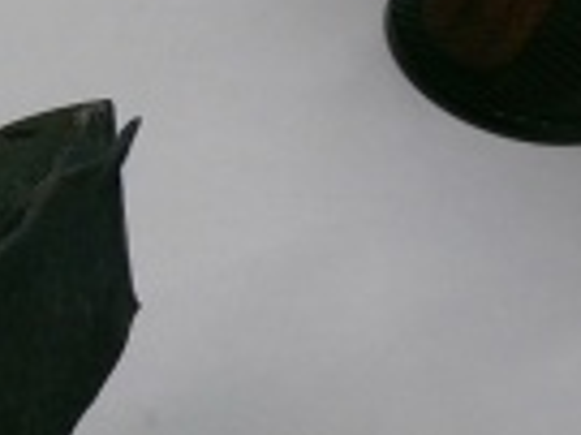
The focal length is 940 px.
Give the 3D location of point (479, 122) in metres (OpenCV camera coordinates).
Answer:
(0.049, -0.024, 0.236)

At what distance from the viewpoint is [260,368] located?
0.623 ft

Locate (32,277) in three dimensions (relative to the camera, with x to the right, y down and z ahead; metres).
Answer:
(-0.020, 0.005, 0.079)

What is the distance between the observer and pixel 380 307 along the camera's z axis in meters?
0.200

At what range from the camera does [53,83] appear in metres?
0.235

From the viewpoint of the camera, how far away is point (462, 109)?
0.237 metres

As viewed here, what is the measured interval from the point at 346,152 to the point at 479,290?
0.049 m

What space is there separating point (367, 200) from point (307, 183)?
0.015 meters

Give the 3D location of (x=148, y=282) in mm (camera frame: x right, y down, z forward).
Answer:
(-29, 13, 202)

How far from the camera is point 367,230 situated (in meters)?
0.213

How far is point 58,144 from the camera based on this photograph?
8.9 centimetres

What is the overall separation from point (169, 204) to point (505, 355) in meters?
0.081

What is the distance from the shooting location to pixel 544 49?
21.6cm

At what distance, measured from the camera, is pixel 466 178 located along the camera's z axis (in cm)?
22.4

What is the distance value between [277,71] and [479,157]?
0.057m

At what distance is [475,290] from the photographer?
203 millimetres
